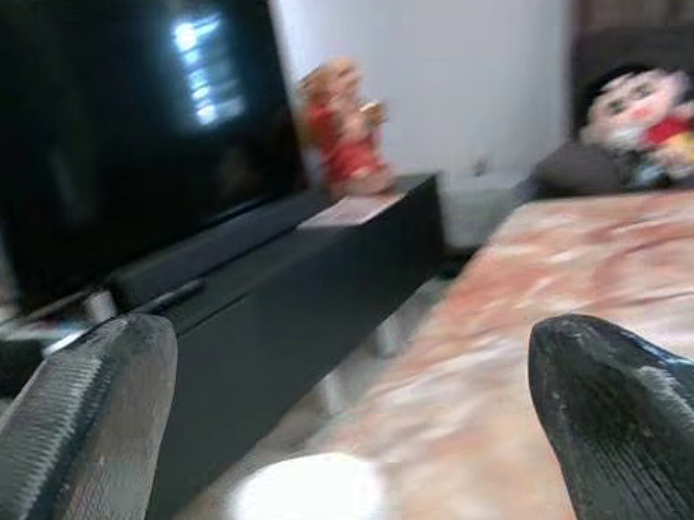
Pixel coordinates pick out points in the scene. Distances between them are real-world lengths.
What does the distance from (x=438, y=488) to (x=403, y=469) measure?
0.029 meters

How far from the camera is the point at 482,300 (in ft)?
1.905

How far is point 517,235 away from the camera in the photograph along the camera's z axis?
769mm

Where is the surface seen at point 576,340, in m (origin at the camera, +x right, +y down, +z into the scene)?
(0.032, 0.011, 0.087)

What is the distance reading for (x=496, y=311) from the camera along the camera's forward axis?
1.812ft

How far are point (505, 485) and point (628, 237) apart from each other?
436 mm

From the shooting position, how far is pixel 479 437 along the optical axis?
0.378 metres

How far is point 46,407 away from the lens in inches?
2.47

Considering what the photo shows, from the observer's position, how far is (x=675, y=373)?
2.88 inches

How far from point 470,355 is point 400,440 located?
118 mm

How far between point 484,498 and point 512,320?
226 millimetres

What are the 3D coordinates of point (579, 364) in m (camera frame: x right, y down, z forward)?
(0.032, 0.014, 0.085)

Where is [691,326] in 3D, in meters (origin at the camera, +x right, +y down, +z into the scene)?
(0.252, 0.049, 0.463)

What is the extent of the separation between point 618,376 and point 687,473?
0.048 ft

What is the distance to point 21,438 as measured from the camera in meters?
0.058

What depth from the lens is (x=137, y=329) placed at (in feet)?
0.278

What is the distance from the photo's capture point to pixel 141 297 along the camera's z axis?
1183 mm
